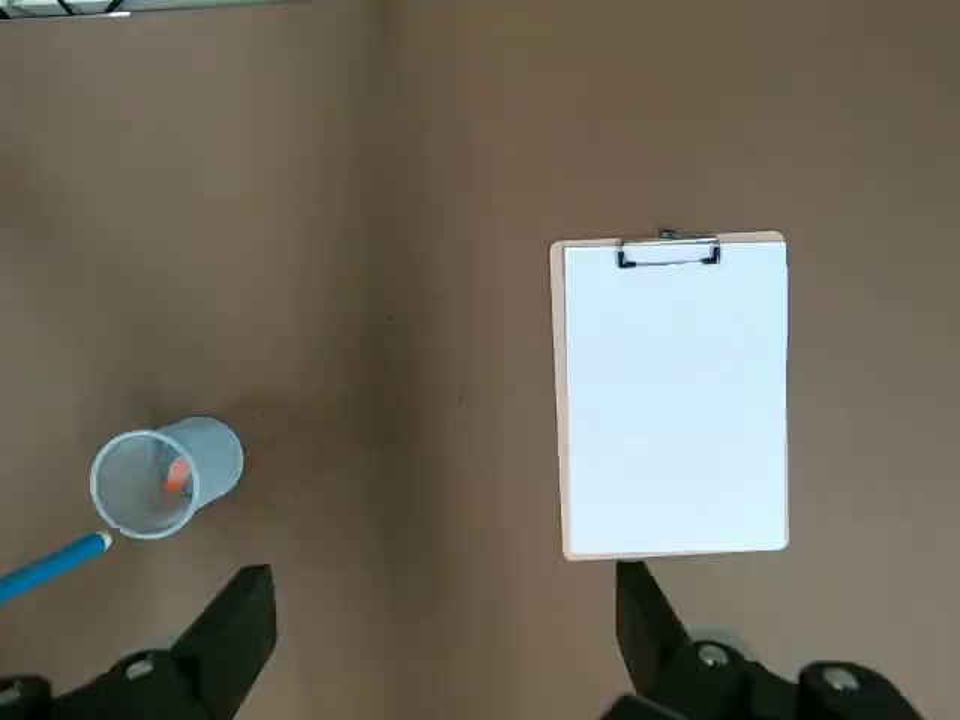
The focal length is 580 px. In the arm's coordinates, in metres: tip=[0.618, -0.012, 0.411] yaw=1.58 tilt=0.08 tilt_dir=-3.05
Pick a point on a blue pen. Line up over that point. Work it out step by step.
Blue pen: pixel (71, 554)
Where the gripper would land: (477, 401)
Error right in the image ≈ -0.286 m
Error up in the image ≈ -0.088 m
Image right, in the arm's axes = (cos(yaw), sin(yaw)) = (cos(1.58), sin(1.58)) = (-0.009, 1.000)
Image up, in the arm's axes = (-sin(yaw), cos(yaw)) = (-1.000, -0.009)
Move = error right × image right + error up × image up = -0.286 × (-0.009, 1.000) + (-0.088) × (-1.000, -0.009) = (0.091, -0.285) m
Target = tip + move = (0.618, -0.012) + (0.091, -0.285) = (0.709, -0.297) m
Distance to move = √(0.091² + (-0.285)²) = 0.299 m
Lined up to begin with (within 0.02 m)? 0.299 ≥ 0.02, so no
